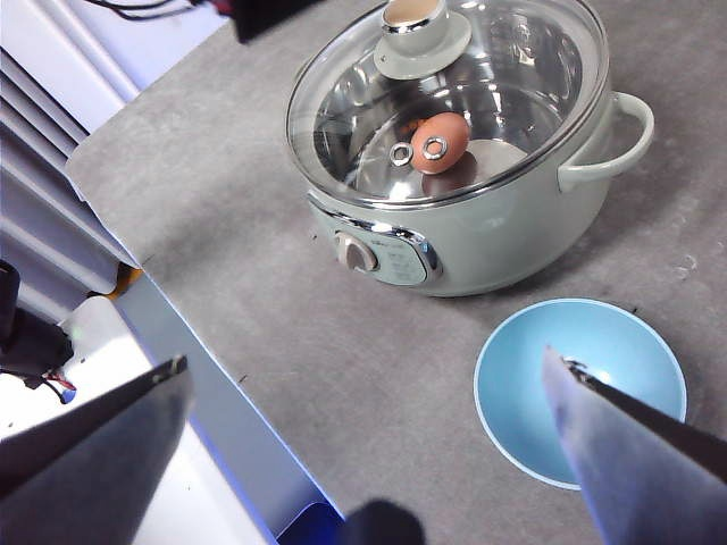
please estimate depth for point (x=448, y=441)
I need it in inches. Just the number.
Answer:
14.7
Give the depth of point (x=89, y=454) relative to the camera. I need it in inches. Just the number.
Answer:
3.4
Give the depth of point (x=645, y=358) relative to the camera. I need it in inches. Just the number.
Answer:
12.7
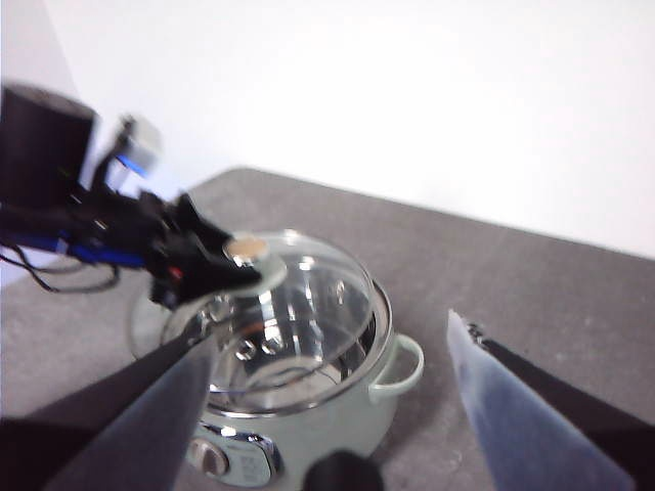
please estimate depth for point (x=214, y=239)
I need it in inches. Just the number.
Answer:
16.8
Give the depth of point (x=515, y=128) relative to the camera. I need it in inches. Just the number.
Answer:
28.9
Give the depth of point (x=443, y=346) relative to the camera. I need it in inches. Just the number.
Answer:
23.8
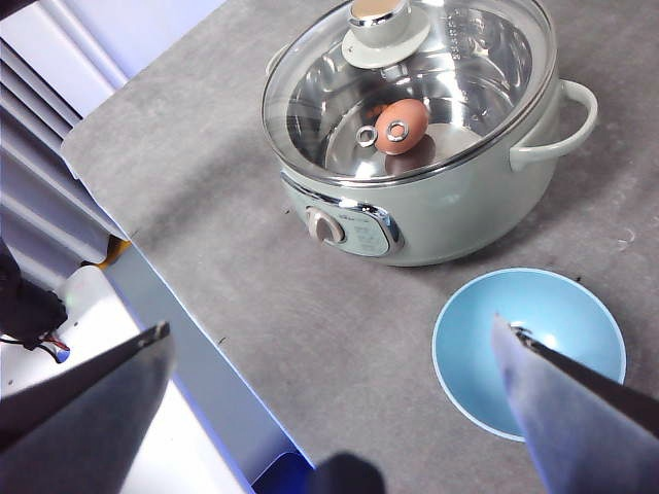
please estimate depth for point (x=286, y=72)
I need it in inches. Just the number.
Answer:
16.8
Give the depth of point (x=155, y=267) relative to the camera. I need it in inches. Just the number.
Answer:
21.4
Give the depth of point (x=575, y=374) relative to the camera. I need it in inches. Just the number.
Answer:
4.0
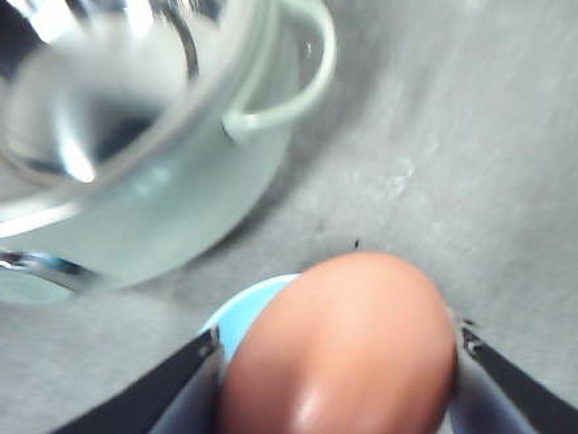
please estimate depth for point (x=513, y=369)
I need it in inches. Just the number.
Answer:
4.2
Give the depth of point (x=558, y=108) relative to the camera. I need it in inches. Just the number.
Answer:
14.1
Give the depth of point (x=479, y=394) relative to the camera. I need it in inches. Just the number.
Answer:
4.2
